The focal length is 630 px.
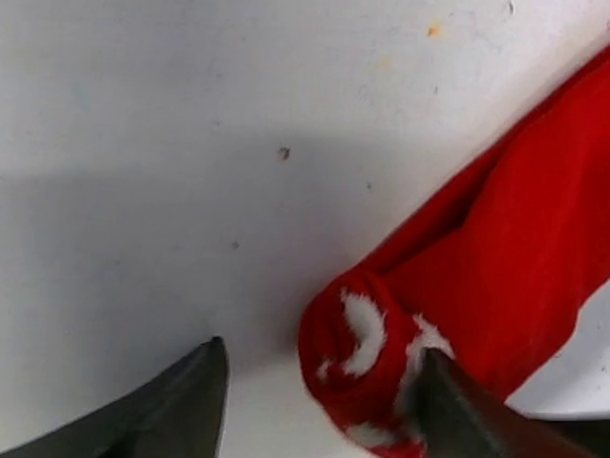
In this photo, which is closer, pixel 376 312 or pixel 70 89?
pixel 70 89

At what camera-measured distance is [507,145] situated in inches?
6.49

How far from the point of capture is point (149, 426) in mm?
92

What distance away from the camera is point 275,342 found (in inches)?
6.29

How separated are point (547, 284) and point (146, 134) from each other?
0.398 feet

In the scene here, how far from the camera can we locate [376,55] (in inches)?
5.48

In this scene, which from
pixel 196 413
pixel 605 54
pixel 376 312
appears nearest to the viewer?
pixel 196 413

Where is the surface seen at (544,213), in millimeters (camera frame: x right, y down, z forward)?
(66, -4, 172)

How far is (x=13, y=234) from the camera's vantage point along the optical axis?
12.0 cm

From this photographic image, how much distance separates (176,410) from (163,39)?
66mm

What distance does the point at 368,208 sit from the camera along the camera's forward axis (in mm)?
156

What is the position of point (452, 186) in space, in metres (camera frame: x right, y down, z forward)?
(0.038, -0.011, 0.163)

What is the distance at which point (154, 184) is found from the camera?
0.422ft

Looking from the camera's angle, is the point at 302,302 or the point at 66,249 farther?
the point at 302,302

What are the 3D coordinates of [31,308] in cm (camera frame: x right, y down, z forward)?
(-5.4, 1.6, 12.8)

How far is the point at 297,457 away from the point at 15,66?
0.127 meters

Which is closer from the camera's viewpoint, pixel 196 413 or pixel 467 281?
pixel 196 413

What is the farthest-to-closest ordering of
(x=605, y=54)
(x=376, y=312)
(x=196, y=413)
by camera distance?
(x=605, y=54) → (x=376, y=312) → (x=196, y=413)

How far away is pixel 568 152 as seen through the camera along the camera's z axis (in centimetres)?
17.0

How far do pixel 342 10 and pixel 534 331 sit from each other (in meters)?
0.111

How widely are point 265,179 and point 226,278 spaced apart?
2.5 cm

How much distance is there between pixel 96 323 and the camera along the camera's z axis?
13.5cm

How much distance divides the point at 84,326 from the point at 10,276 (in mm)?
19
